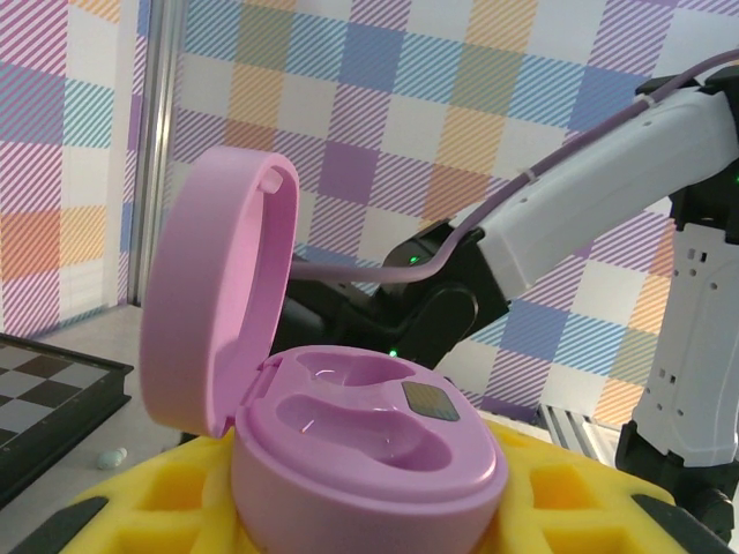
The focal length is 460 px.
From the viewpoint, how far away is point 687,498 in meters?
0.372

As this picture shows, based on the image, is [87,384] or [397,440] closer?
[397,440]

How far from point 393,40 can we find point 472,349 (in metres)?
0.499

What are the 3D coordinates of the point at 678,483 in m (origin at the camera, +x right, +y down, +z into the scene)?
(0.260, 0.168, 0.369)

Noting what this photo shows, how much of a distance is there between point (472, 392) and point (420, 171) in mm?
378

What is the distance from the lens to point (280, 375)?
7.9cm

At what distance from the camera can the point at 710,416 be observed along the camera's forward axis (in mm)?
354

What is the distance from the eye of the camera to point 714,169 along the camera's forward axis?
0.926ft

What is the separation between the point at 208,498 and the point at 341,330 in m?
0.220

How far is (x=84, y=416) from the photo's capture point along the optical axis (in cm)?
44.7

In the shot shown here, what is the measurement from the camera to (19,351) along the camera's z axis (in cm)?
49.6

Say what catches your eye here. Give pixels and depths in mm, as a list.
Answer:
- lid (217, 302): 57 mm
- pink charging case (370, 444): 68 mm

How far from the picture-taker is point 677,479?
369mm

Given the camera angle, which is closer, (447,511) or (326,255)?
(447,511)

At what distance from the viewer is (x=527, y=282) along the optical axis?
282 millimetres

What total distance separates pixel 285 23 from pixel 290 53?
4.4cm

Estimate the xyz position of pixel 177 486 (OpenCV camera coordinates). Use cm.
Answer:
(-2.9, 3.2, 6.9)

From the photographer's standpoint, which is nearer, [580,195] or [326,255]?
[580,195]
